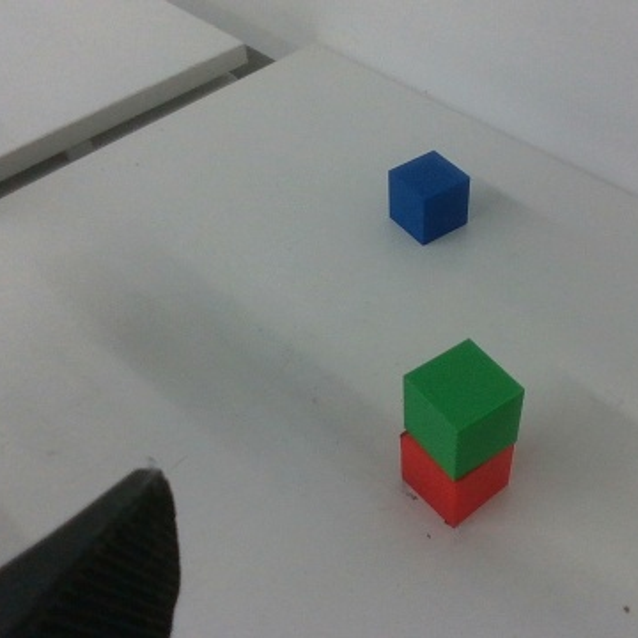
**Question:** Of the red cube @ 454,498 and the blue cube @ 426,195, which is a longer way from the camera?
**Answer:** The blue cube

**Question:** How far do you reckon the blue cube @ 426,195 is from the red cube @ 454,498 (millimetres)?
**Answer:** 274 mm

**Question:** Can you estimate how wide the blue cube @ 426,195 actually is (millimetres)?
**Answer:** 77 mm

